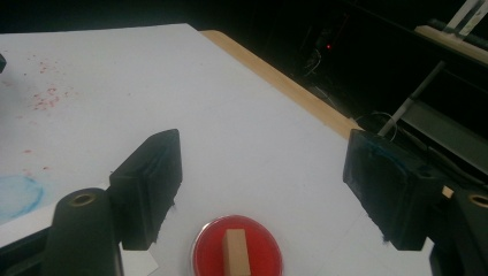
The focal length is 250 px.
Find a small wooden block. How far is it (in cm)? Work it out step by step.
Location: (234, 245)
Edges: (224, 253), (247, 251)
Span in the image = sqrt((247 - 224)^2 + (253 - 251)^2) = 23 px
Physical span ≈ 1.7 cm
Depth = focal length * physical span / span in the image = 250 * 1.7 / 23 = 18.5 cm
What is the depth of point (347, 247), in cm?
25.6
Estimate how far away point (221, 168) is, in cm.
28.9
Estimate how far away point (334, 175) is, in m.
0.33
